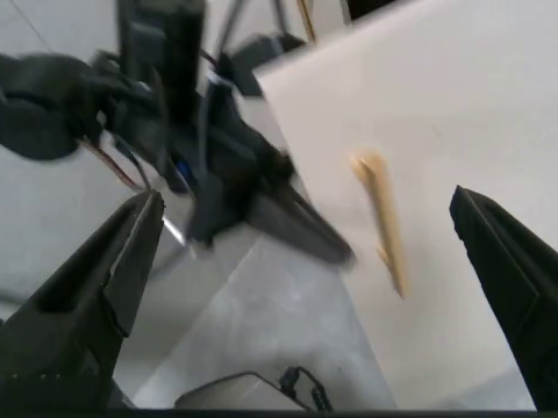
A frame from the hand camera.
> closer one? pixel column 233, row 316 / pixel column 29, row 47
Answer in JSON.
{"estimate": "pixel column 29, row 47"}
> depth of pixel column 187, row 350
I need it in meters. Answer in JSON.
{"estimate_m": 1.060}
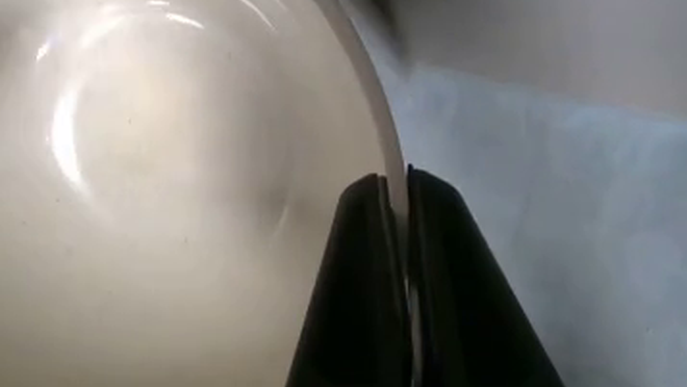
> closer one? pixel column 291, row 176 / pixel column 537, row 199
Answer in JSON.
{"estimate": "pixel column 291, row 176"}
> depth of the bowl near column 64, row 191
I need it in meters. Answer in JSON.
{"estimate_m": 0.176}
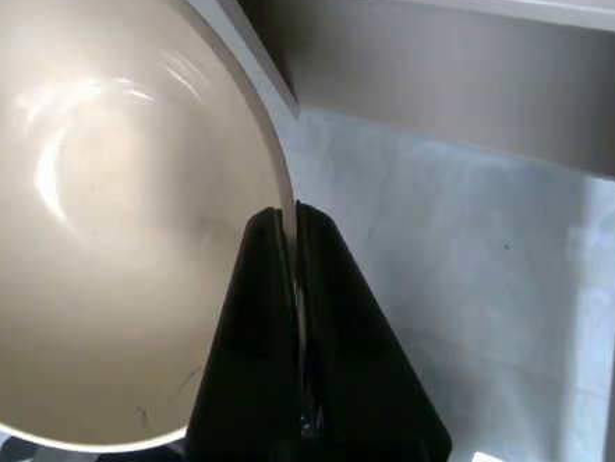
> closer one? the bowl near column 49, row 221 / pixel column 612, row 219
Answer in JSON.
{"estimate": "bowl near column 49, row 221"}
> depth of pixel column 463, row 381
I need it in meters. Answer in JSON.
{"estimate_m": 0.661}
